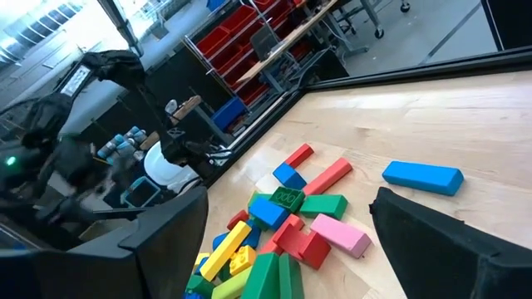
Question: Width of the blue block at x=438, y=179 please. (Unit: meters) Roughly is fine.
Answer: 0.03 meters

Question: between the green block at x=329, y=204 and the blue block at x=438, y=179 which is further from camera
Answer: the green block

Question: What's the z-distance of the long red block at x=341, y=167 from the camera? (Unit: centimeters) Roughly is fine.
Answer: 38 centimeters

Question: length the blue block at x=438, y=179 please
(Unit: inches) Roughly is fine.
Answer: 3 inches

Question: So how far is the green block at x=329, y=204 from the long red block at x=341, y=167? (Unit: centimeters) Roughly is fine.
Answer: 7 centimeters

